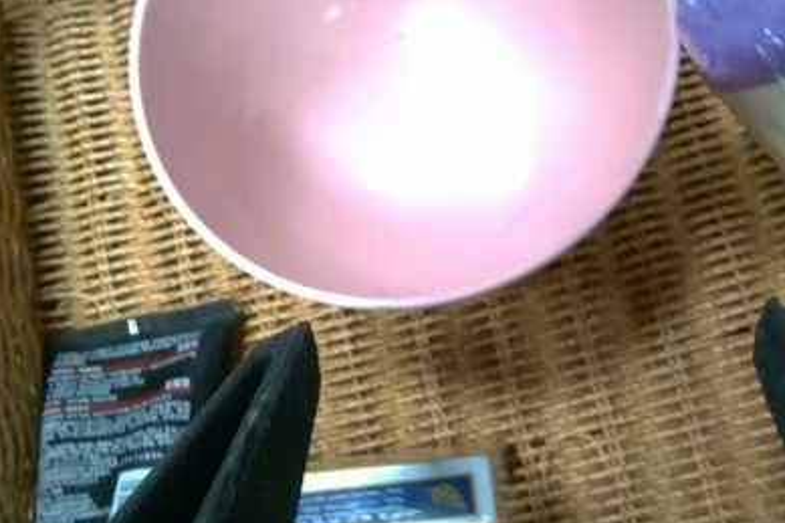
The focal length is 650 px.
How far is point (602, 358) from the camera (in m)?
0.231
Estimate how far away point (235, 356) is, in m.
0.241
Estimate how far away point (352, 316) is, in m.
0.240
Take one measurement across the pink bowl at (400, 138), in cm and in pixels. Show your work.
Actual span ~ 13.5 cm
Opposite edges: (146, 151), (650, 151)
Span in the image = 650 - 146 = 504 px
